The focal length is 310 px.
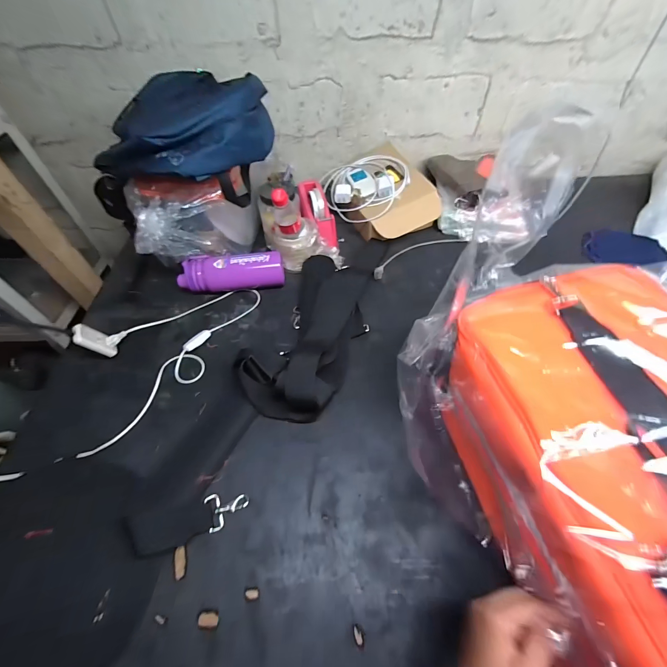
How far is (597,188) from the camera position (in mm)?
845

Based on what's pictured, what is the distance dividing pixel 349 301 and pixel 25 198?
2.542 ft

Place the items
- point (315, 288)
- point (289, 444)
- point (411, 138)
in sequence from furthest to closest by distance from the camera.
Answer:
point (411, 138) > point (315, 288) > point (289, 444)

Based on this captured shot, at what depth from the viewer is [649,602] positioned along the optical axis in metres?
0.241

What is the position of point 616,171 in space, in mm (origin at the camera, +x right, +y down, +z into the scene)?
(934, -535, 1015)

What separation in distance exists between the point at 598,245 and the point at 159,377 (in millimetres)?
1098

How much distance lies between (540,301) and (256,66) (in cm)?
91.9

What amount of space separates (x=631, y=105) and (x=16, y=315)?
6.081ft

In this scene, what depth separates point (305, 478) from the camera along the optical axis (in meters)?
0.491

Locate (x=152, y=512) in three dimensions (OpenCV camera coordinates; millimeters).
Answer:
(-263, 259, 446)

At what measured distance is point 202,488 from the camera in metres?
0.472

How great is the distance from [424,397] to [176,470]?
40.4 centimetres

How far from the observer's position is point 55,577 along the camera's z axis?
40.7 centimetres

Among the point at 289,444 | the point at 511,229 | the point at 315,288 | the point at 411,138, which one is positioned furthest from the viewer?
the point at 411,138

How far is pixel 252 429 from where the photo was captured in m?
0.538

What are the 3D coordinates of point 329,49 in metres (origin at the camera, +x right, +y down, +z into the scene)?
(-0.012, -0.737, 0.800)

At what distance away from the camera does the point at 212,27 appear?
0.757m

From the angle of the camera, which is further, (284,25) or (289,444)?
(284,25)

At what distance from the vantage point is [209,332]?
2.144 feet

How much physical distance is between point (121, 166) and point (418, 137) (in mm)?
822

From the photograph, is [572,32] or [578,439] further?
[572,32]

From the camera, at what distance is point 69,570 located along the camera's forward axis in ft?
1.349
